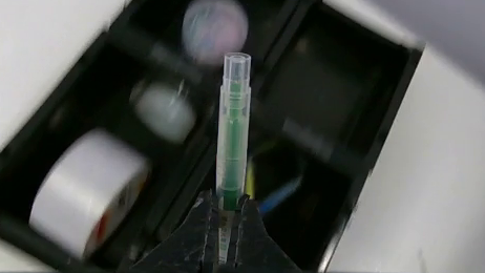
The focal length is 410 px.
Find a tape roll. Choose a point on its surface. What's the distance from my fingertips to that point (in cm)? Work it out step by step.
Where the fingertips would meet: pixel (229, 206), depth ~ 14.9 cm
Tape roll: pixel (93, 185), depth ~ 28.1 cm
Forward = object depth - fingertip depth = 28.1 - 14.9 = 13.2 cm
Right of the fingertips ~ -9.8 cm
Down from the fingertips ~ 0.0 cm
Total distance = sqrt(forward**2 + right**2 + down**2) = sqrt(13.2**2 + (-9.8)**2 + 0.0**2) = 16.4 cm
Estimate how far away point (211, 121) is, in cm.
31.9
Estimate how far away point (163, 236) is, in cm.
28.4
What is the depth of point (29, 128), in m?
0.293
